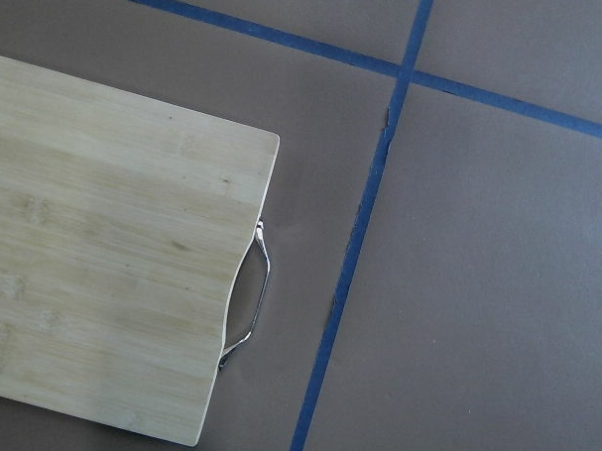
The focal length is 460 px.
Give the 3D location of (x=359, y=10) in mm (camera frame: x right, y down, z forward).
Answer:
(45, -167, 358)

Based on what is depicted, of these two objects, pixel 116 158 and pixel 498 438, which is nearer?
pixel 116 158

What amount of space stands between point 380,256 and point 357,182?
0.060m

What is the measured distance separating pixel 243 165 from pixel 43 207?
15.1 cm

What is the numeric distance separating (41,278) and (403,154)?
0.950 ft

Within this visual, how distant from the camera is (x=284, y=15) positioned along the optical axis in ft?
1.167

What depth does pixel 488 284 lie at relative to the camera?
361mm

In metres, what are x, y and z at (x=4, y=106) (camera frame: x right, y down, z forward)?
(-0.220, -0.088, 0.338)

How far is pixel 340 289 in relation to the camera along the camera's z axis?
14.08 inches

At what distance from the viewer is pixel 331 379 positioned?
357mm

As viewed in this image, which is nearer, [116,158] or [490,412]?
[116,158]

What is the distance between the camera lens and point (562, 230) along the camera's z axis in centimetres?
36.3

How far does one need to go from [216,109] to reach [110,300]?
0.165m

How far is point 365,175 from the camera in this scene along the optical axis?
358 mm

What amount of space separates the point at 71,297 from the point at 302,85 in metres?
0.237

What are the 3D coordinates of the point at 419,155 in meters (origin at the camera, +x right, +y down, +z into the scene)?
(0.092, -0.055, 0.359)

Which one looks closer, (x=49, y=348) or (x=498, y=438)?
(x=49, y=348)

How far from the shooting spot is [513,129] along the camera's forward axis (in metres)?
0.361

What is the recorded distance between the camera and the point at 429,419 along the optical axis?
36.0 cm

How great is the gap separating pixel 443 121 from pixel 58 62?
0.987 feet

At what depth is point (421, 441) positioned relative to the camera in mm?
360
